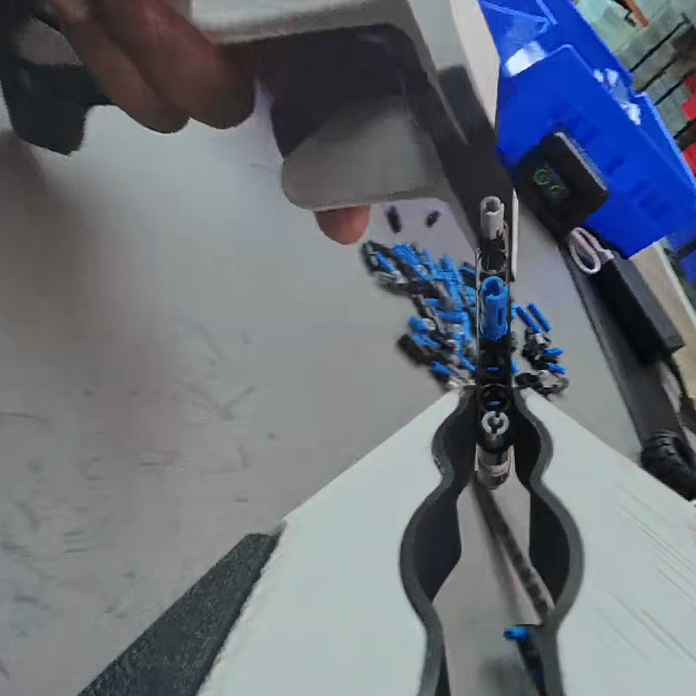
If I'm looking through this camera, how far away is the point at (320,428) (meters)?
0.277

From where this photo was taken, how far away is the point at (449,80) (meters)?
0.149

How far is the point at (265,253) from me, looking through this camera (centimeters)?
32.4

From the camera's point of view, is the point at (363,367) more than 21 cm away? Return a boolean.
True

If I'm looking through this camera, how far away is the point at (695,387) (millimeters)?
3437

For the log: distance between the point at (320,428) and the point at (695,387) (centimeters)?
366.8

